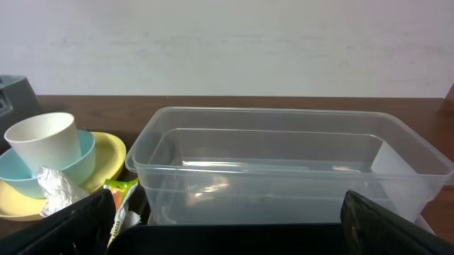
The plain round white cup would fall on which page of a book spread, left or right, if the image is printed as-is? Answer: Left
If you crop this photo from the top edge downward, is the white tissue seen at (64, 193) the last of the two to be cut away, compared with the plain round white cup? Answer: Yes
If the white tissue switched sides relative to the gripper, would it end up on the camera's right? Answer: Yes
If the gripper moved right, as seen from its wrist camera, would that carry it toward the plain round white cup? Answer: No
